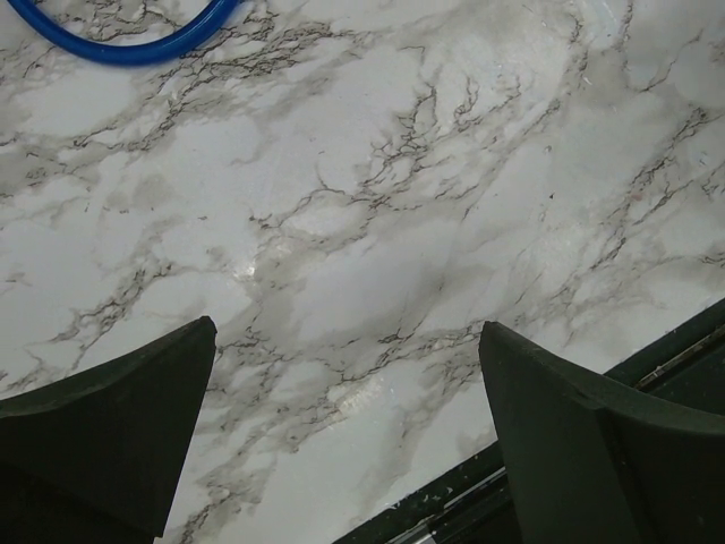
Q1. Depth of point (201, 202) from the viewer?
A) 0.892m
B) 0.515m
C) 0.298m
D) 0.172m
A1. C

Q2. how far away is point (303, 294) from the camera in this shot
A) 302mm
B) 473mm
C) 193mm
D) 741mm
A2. A

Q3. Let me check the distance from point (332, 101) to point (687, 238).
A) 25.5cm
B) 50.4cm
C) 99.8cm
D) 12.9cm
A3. A

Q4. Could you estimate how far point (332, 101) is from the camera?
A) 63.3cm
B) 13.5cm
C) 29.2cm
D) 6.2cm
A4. C

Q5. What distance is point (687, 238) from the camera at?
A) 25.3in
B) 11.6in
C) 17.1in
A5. B

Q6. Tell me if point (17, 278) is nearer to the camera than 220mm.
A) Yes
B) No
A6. B

